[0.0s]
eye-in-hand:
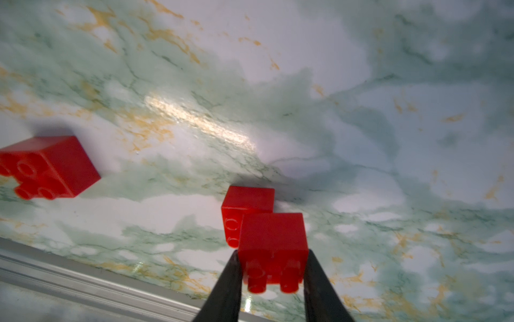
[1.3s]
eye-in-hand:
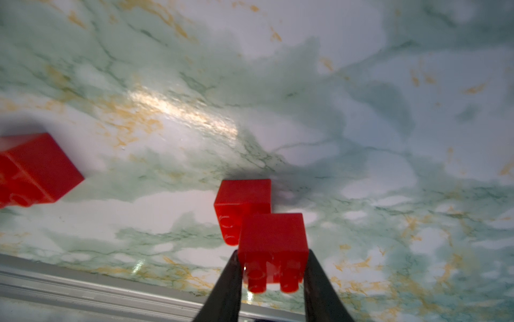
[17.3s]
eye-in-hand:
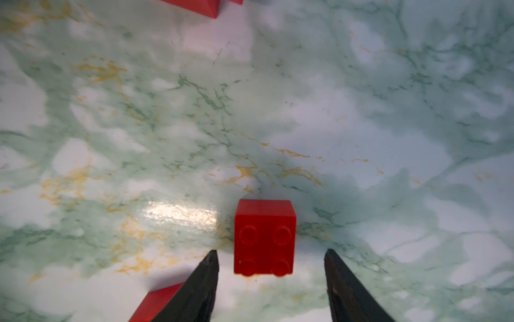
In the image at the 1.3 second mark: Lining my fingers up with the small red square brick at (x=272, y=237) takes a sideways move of 0.2 centimeters right.
